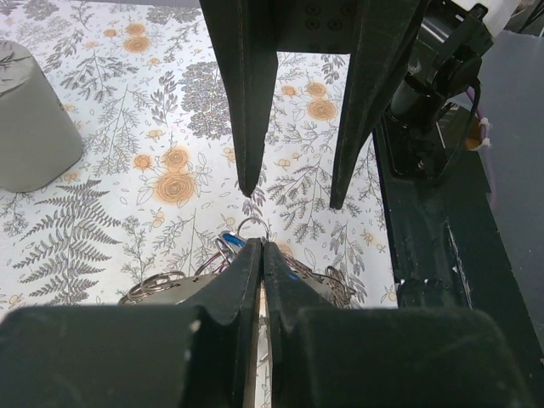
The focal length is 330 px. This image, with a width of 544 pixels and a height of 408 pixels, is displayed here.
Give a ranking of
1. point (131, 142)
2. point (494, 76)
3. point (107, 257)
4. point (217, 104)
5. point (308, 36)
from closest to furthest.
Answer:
point (308, 36), point (107, 257), point (131, 142), point (217, 104), point (494, 76)

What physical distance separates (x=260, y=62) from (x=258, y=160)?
0.129 ft

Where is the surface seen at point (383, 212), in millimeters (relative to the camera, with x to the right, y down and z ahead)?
(131, 6, 367)

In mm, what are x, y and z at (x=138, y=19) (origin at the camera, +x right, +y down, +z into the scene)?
(-209, -307, 542)

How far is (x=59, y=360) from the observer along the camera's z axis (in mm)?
30

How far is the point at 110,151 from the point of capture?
15.68 inches

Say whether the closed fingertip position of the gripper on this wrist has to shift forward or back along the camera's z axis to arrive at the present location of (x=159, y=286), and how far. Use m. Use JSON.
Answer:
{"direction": "forward", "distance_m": 0.158}

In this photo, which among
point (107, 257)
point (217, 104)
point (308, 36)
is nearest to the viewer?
point (308, 36)

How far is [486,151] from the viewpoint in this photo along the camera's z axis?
42.2 cm

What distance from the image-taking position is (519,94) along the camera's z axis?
0.481 metres

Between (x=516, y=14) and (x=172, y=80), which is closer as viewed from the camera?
(x=172, y=80)

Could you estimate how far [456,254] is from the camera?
344 millimetres

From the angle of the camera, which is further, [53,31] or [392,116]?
[53,31]

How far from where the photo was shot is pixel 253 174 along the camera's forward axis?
5.56 inches

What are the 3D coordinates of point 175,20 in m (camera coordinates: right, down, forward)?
(-0.148, -0.307, 0.544)

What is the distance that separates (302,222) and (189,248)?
0.397ft

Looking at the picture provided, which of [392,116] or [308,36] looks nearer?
[308,36]

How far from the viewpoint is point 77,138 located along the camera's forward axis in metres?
0.387

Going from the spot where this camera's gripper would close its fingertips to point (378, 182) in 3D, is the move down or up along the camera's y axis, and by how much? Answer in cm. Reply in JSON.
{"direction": "up", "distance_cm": 4.7}

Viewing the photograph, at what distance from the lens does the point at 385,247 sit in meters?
0.345

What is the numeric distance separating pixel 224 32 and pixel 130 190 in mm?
293

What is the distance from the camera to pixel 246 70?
12.0 cm

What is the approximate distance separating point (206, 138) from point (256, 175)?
0.945 ft

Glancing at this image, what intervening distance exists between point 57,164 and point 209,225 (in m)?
0.185

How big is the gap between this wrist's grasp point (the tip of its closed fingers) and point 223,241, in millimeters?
198

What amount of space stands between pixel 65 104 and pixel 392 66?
0.450m

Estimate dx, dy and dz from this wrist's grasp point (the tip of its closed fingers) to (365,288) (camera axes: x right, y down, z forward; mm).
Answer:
(99, 61, 173)
